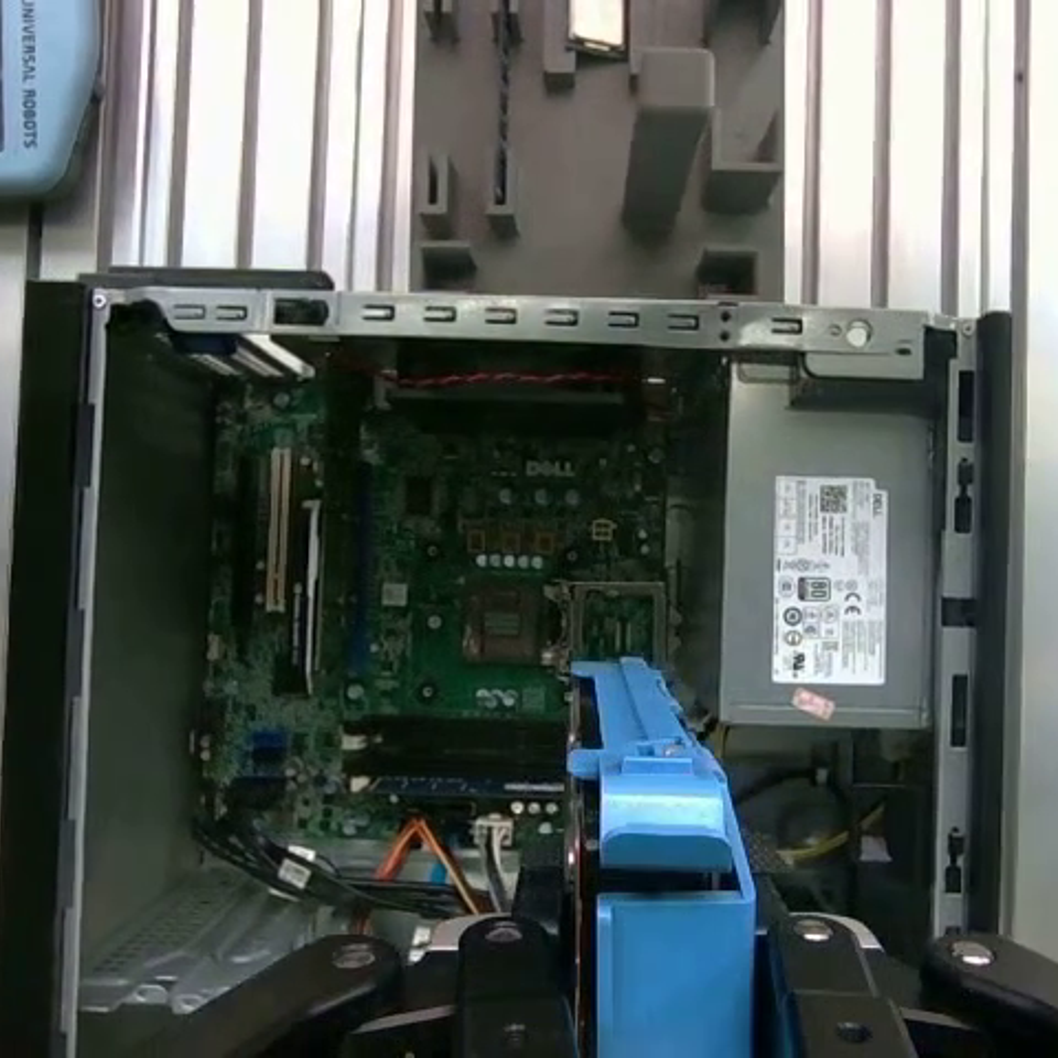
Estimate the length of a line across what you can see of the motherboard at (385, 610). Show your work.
True span ≈ 24.4 cm
Edge pixels: (209, 600), (669, 627)
Apparent span = √((669 - 209)² + (627 - 600)²) = 461 px
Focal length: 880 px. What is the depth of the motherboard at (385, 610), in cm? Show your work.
Depth = focal length · true span / apparent span = 880 · 24.4 / 461 = 46.6 cm
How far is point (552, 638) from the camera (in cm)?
46.6
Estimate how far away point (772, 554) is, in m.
0.329
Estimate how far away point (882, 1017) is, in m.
0.093
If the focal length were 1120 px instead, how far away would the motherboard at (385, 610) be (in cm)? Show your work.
Depth = focal length · true span / apparent span = 1120 · 24.4 / 461 = 59.3 cm
